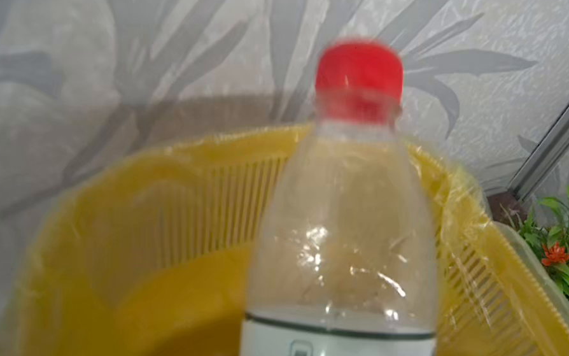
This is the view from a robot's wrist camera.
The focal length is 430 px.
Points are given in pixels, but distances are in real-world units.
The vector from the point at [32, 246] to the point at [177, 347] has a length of 20.5 cm.
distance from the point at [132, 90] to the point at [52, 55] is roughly 5.9 cm
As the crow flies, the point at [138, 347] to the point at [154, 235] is 10.7 cm.
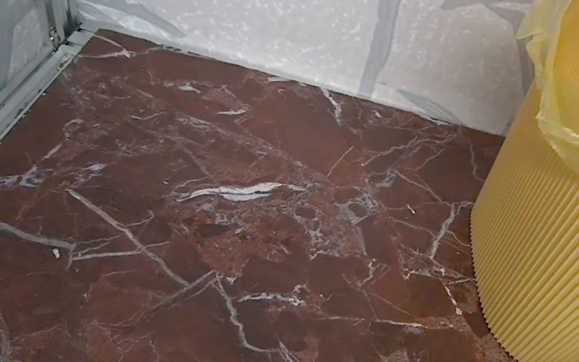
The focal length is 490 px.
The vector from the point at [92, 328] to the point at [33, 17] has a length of 39.9 cm.
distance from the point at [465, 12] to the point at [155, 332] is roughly 45.1 cm
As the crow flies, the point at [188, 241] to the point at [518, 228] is 27.9 cm.
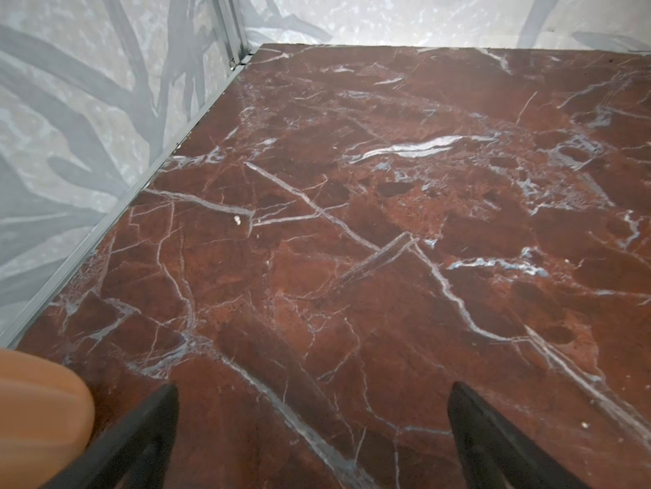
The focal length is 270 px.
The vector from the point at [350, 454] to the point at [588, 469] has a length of 9.7 cm.
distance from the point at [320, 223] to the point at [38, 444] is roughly 16.9 cm
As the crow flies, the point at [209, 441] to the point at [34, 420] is 6.8 cm.
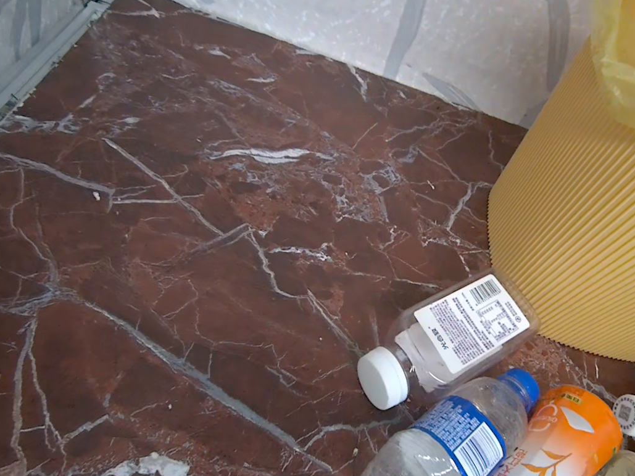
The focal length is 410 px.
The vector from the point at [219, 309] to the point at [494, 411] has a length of 21.5 cm.
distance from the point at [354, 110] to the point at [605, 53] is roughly 28.3 cm
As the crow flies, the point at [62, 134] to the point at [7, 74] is 15.5 cm.
